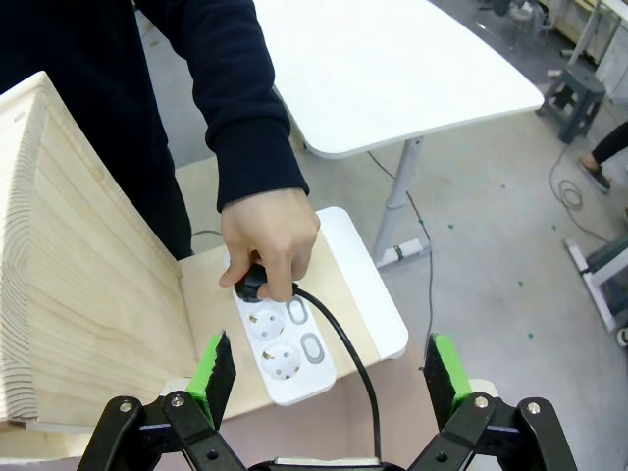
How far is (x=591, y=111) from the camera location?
1.74 m

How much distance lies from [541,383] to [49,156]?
5.333 feet

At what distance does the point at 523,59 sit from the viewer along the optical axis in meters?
2.29

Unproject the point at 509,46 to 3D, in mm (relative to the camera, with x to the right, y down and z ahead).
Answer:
(1661, -1679, 2373)

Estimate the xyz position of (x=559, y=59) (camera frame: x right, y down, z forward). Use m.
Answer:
(2.237, -1.683, 2.370)

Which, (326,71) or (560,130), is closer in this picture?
(326,71)

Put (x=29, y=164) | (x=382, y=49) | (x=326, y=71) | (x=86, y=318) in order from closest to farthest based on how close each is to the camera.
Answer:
(x=29, y=164) < (x=86, y=318) < (x=326, y=71) < (x=382, y=49)

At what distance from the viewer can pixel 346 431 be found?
0.38 metres

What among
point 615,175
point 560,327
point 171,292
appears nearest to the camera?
point 171,292

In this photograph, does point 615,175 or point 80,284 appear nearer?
point 80,284

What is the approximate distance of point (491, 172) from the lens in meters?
1.70

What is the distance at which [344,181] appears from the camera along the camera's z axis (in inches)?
64.56

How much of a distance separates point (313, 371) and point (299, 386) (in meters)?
0.02

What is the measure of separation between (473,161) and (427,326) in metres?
0.95

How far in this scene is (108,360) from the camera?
171 millimetres

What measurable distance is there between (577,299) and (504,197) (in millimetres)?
635

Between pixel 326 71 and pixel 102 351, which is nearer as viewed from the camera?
pixel 102 351

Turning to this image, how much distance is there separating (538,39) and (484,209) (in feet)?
7.91

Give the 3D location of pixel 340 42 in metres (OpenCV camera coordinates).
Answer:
(0.062, -0.480, 0.755)

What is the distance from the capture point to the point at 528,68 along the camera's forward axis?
7.302 ft

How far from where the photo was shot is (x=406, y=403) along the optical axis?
1.274 ft

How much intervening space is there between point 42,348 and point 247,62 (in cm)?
27.9

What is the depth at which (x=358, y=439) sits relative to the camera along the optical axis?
370 mm
